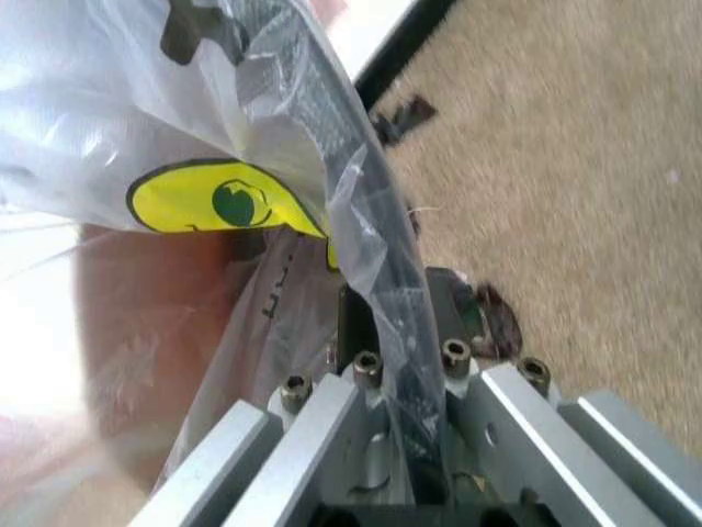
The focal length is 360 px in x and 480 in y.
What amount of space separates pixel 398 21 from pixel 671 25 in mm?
274

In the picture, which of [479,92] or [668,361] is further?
[479,92]

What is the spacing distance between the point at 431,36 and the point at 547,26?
0.478ft

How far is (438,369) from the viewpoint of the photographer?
9.1cm

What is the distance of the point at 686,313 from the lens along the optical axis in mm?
286

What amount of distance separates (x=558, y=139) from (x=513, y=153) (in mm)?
45

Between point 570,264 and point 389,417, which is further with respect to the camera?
point 570,264

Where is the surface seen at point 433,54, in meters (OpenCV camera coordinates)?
(0.115, -0.214, 0.471)

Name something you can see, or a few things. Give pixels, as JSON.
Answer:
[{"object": "bag film", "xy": [111, 110]}]

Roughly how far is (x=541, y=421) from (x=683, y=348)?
31.8 centimetres

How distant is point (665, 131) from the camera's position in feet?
1.01

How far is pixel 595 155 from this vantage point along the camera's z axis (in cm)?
34.2

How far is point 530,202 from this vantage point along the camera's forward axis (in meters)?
0.38

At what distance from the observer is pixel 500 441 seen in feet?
0.26

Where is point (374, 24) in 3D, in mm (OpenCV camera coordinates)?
(34, -231, 447)

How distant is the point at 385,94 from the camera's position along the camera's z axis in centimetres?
51.4

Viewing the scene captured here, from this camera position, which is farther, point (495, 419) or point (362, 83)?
point (362, 83)

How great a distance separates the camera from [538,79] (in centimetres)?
38.3
